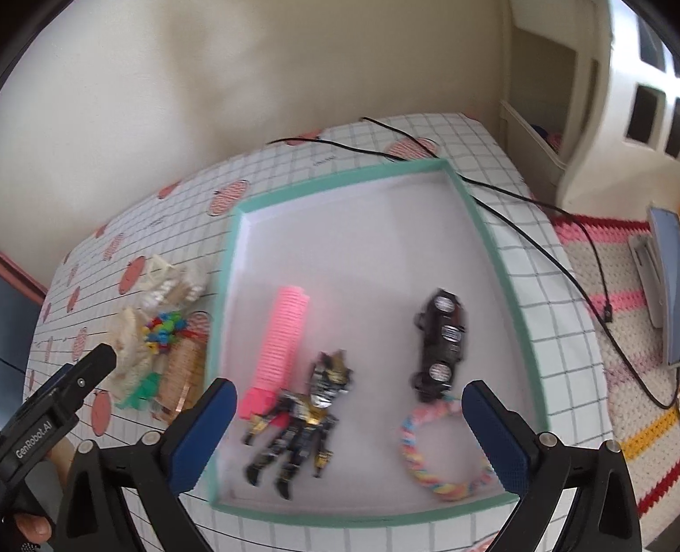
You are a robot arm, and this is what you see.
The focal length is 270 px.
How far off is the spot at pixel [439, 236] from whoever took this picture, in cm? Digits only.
22.7

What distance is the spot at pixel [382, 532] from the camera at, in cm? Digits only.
11.8

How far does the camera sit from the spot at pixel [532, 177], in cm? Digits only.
33.0

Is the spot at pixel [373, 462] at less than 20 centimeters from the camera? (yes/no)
Yes

